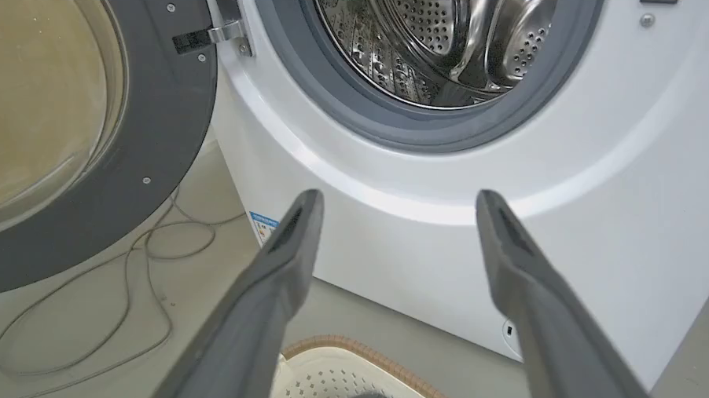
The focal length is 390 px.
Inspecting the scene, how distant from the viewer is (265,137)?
0.515 meters

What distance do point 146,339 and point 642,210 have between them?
725 mm

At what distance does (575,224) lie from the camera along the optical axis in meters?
0.332

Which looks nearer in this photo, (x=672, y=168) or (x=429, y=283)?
(x=672, y=168)

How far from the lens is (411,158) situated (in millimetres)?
418

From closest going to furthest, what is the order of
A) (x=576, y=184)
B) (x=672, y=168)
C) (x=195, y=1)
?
(x=672, y=168), (x=576, y=184), (x=195, y=1)

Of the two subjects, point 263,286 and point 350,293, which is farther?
point 350,293

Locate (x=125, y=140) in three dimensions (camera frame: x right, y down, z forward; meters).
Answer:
(-0.245, -0.064, 0.435)

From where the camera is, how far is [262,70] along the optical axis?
473 millimetres

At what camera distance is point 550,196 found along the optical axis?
33.9cm

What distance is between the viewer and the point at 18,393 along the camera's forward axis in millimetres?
630

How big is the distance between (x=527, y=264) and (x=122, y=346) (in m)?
0.759

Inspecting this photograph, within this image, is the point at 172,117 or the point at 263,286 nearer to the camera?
the point at 263,286

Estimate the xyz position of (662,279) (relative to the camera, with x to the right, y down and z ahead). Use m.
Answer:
(0.269, 0.071, 0.314)

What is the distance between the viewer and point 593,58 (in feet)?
0.869

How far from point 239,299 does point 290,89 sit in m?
0.416

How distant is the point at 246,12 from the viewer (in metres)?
0.434

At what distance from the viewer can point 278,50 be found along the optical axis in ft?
1.436

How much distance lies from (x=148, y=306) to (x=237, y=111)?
1.426ft

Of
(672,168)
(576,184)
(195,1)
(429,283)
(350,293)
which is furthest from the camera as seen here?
(350,293)

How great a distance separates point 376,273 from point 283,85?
11.20 inches

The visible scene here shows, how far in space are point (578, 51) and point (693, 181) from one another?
128mm

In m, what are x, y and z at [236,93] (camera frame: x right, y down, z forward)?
(-0.148, -0.134, 0.500)
